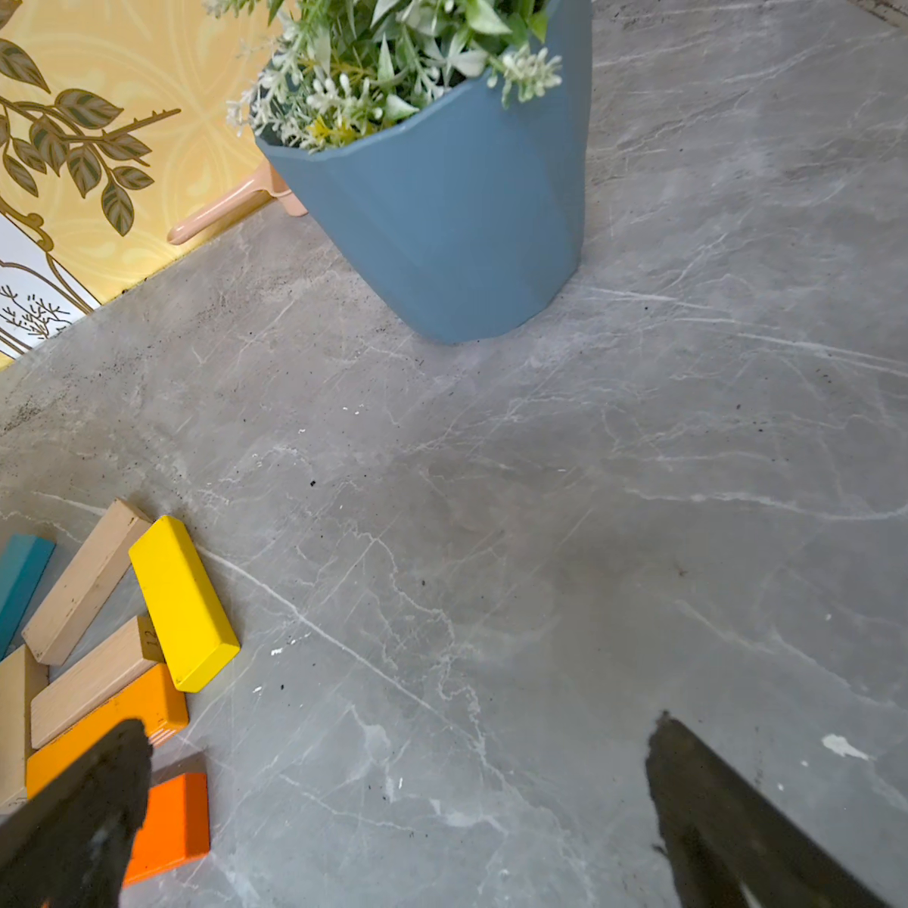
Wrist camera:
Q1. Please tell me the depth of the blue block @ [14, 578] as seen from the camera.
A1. Approximately 32.9 cm.

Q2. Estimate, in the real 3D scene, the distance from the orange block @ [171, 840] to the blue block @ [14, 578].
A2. Approximately 20.5 cm.

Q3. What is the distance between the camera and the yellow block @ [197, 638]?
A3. Approximately 25.0 cm.

